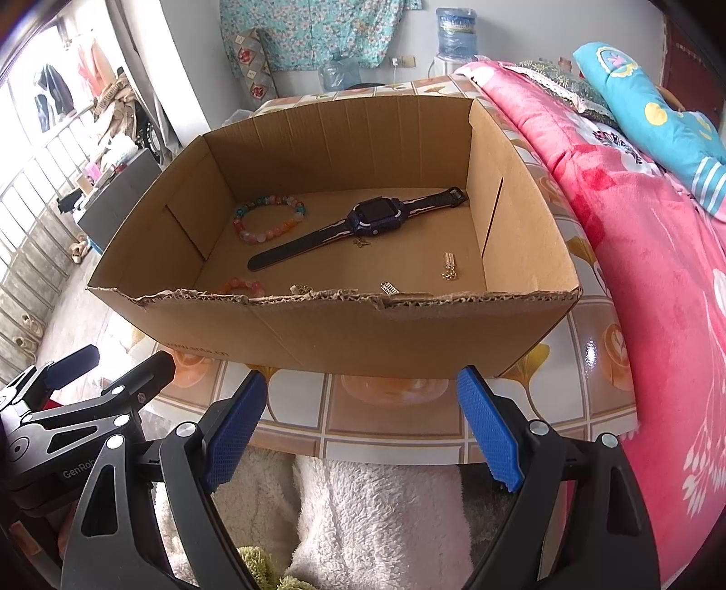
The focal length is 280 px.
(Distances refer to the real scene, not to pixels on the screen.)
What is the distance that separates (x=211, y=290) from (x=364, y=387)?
18.5 centimetres

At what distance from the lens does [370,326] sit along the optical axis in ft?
0.379

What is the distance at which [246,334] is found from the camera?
0.142 m

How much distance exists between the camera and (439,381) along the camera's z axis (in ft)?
0.608

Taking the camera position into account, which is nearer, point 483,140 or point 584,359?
point 584,359

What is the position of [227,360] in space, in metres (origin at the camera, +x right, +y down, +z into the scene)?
(-0.113, 0.052, 0.215)

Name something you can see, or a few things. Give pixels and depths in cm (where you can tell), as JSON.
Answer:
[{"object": "multicoloured bead bracelet", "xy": [270, 218]}, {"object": "pink quilt", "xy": [658, 272]}, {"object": "pink bead bracelet", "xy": [240, 284]}, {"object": "gold chain", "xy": [303, 288]}, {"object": "dark blue watch", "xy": [375, 217], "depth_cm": 25.5}, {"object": "open cardboard box", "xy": [318, 336], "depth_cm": 13.2}]

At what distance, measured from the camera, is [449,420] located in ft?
0.555

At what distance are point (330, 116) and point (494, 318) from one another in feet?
0.805

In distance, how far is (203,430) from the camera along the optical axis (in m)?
0.068

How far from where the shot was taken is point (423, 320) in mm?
106

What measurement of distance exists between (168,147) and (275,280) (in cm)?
189.7

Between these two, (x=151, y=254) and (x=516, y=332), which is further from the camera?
(x=151, y=254)

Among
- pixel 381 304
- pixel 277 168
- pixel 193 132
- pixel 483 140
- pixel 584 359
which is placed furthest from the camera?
pixel 193 132

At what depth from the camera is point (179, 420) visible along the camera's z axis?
7.47 inches

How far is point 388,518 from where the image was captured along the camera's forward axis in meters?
0.151

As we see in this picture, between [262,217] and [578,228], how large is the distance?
1.168 ft

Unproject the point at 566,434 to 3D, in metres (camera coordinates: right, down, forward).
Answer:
(0.148, 0.096, 0.141)
